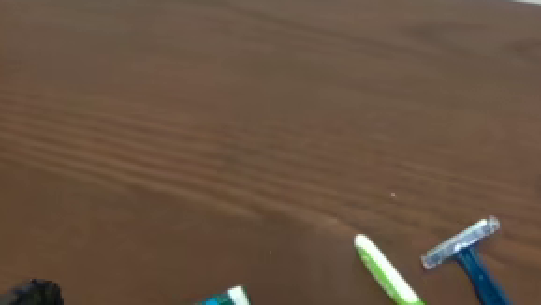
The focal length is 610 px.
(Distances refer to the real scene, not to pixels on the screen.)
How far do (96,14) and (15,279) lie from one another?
277 mm

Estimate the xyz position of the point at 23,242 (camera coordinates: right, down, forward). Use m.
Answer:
(-0.123, 0.044, 0.328)

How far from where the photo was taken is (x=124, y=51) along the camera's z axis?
47.7 centimetres

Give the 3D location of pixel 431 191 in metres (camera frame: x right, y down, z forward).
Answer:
(0.096, 0.023, 0.357)

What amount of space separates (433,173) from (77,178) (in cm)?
21.0

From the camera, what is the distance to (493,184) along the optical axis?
14.28 inches

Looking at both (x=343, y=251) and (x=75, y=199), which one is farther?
(x=75, y=199)

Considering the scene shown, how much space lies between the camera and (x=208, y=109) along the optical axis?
41.9 centimetres

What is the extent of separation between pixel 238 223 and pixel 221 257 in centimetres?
2.4

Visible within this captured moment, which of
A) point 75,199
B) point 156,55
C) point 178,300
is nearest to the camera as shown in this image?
point 178,300

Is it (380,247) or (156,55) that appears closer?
(380,247)

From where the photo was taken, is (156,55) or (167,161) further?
(156,55)

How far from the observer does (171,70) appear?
0.456 meters

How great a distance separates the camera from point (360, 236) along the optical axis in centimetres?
31.8

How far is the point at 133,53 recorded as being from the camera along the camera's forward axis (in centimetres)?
47.5

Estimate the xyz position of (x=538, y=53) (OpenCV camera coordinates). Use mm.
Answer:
(227, -83, 488)

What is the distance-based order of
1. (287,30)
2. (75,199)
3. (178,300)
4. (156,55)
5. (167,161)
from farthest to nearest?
(287,30) > (156,55) > (167,161) > (75,199) > (178,300)

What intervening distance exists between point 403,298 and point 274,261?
6.8 centimetres

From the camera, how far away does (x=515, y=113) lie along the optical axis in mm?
419

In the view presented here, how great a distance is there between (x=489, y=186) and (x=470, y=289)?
0.275 ft

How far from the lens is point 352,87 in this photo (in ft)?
1.451

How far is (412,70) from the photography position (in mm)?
462

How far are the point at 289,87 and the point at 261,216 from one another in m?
0.130
